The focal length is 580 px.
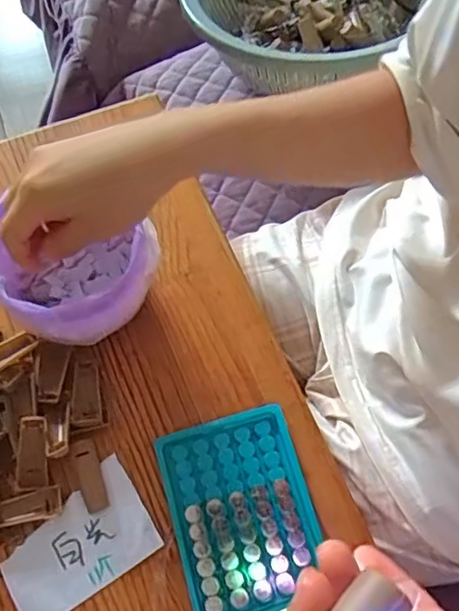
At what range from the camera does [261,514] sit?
0.40 metres

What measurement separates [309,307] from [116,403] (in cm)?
18.1

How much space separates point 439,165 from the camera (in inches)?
14.73

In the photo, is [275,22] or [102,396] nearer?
[102,396]

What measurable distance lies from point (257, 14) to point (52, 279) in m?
0.41

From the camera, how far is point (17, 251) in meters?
0.36

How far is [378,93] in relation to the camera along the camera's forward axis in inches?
14.26

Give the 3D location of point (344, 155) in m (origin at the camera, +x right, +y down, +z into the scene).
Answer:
(0.072, -0.094, 0.364)

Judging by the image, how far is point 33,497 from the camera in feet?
1.32

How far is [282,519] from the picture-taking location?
0.40m

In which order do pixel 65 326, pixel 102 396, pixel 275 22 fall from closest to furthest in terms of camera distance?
1. pixel 65 326
2. pixel 102 396
3. pixel 275 22

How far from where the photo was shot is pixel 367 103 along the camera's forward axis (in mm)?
356

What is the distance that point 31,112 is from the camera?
1.22m

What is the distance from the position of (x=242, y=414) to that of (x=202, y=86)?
1.390ft

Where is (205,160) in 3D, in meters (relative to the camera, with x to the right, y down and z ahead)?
(-0.014, -0.084, 0.336)

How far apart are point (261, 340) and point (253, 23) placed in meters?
0.39

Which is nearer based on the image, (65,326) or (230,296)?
(65,326)

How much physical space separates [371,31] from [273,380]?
0.41 m

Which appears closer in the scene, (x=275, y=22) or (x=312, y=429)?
(x=312, y=429)

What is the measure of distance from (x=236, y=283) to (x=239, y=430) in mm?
122

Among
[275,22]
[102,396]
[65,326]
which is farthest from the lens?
[275,22]

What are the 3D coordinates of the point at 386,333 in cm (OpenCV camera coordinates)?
(11.7, 2.1, 43.3)

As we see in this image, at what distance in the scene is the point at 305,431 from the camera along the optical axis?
43.4 centimetres
